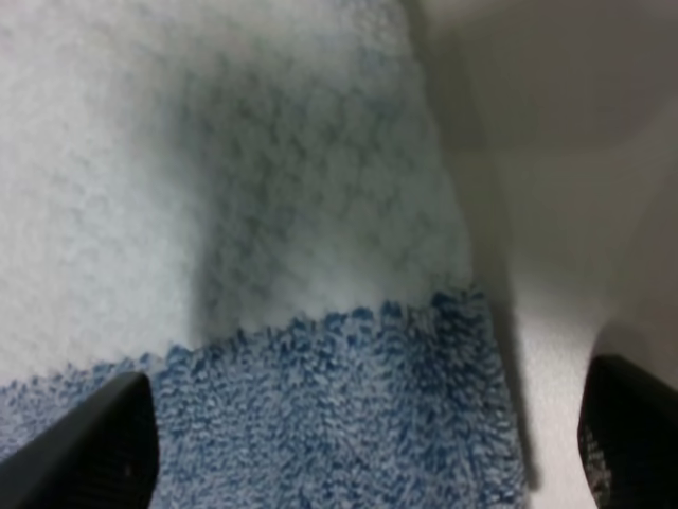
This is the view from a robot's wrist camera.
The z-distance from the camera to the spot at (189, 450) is 14.2 cm.
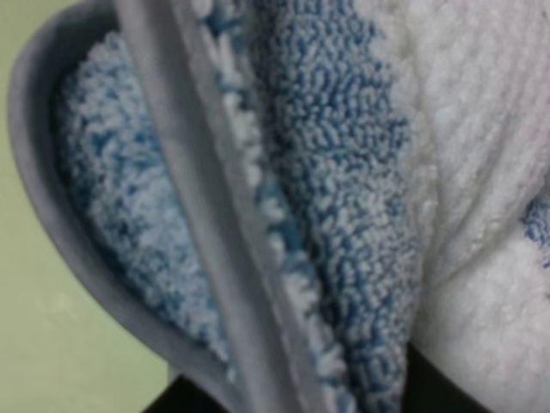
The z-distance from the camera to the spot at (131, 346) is 22.5 cm.
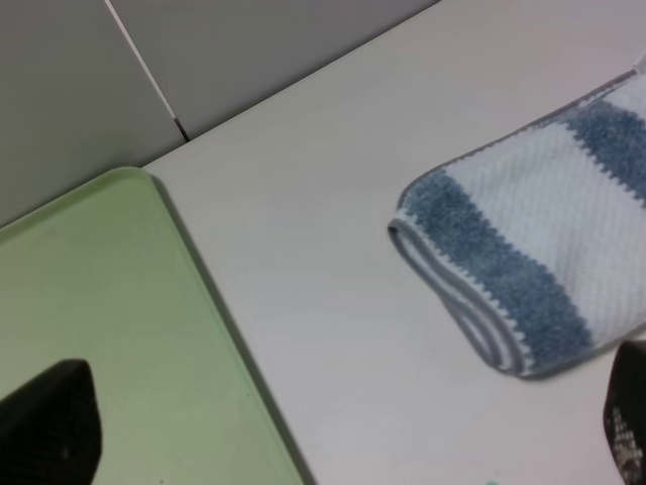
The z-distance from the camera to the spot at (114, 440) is 46.4 cm.
